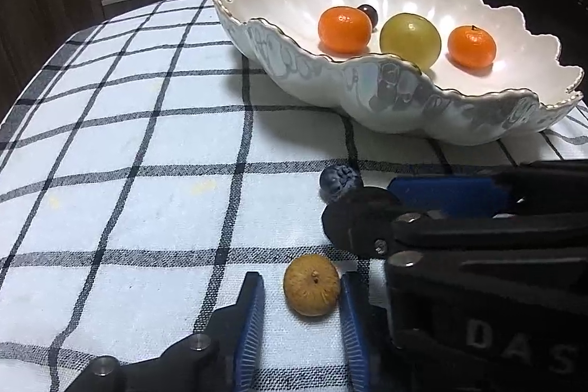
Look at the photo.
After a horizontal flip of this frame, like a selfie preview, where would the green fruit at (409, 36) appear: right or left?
left
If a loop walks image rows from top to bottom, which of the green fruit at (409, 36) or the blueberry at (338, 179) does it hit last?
the blueberry
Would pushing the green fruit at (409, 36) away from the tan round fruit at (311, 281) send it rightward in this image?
yes
